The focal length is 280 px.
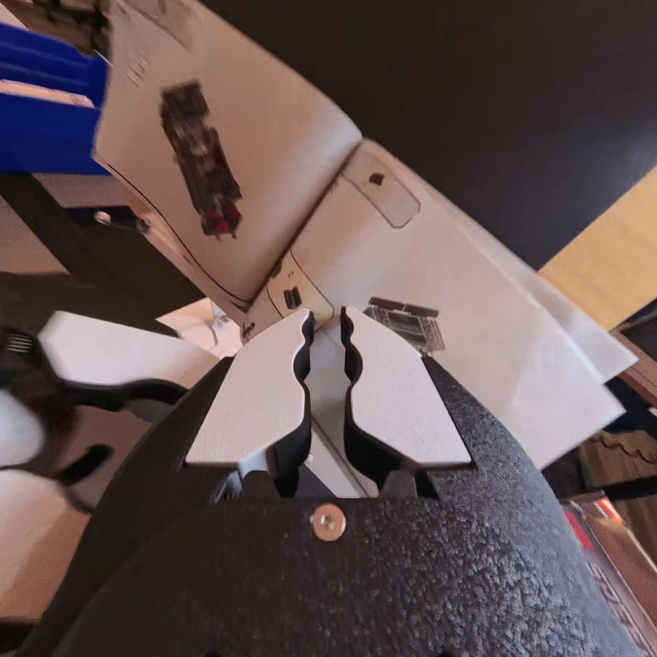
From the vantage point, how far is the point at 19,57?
0.423 meters

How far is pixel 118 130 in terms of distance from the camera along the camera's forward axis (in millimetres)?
198

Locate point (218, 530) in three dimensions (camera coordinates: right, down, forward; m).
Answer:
(-0.019, 0.035, 0.048)

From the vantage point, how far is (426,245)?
144 millimetres

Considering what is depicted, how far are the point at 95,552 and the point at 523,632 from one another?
69mm

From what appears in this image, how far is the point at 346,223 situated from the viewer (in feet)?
0.507

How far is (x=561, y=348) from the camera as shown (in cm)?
13.3

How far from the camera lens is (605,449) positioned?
88.76 inches

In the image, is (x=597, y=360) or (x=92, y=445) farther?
(x=92, y=445)

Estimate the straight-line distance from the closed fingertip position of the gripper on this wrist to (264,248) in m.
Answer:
0.063

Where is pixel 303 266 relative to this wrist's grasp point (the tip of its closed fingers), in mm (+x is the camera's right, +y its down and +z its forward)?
(-15, -28, 18)

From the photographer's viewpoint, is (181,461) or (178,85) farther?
(178,85)

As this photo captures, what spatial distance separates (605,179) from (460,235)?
70mm

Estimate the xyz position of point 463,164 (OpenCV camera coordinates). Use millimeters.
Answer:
(71, -86, 145)

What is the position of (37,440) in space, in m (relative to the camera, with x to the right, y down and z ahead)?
(-0.097, 0.037, 0.092)

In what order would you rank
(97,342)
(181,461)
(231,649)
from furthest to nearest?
(97,342) > (181,461) > (231,649)

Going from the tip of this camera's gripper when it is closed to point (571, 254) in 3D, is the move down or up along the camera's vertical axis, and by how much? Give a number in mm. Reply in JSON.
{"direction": "up", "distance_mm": 31}

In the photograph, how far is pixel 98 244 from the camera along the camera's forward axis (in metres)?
0.363

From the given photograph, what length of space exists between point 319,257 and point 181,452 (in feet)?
0.394

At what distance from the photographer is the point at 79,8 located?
7.992ft

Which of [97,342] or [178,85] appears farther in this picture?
[178,85]

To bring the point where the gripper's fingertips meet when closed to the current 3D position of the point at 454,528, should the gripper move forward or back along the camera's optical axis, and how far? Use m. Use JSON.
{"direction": "back", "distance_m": 0.096}

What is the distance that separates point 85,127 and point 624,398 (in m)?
2.005

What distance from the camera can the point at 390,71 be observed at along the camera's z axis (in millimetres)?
144

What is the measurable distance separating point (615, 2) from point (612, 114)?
43 millimetres

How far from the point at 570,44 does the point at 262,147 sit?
14.9 cm

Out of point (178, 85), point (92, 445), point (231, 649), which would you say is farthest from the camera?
point (92, 445)
